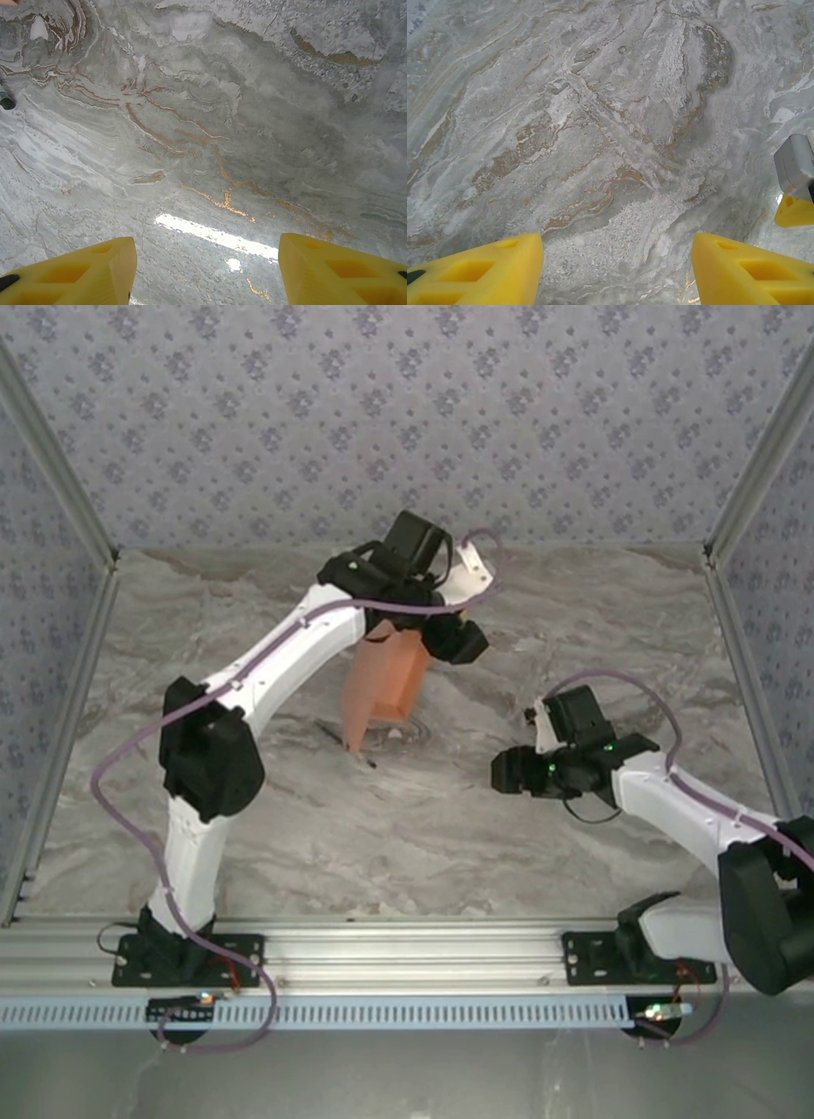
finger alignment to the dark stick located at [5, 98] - Left by 16.9 cm and up by 2.4 cm
